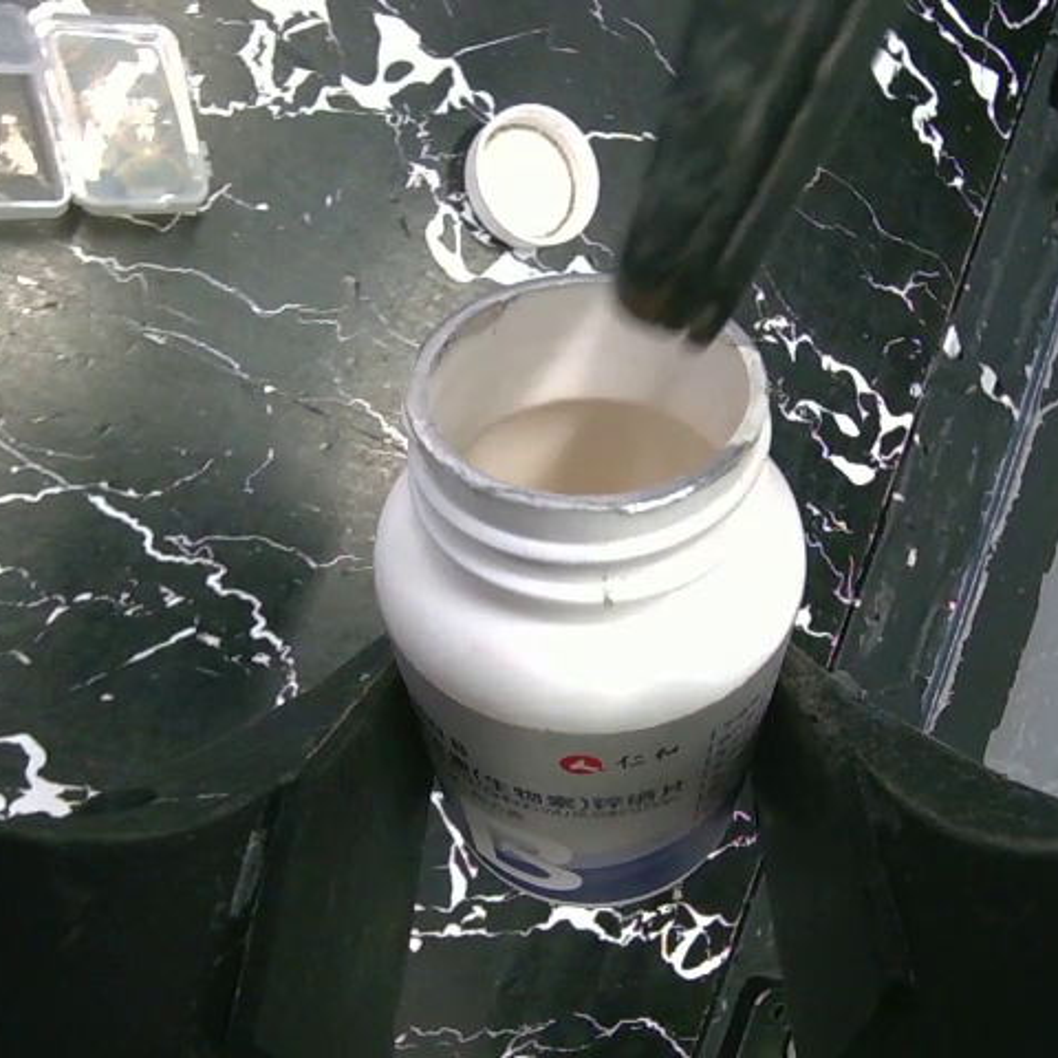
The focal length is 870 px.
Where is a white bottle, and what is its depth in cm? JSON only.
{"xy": [591, 541], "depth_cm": 7.8}
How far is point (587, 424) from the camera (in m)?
0.10
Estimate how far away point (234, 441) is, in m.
0.23
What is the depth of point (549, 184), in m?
0.27
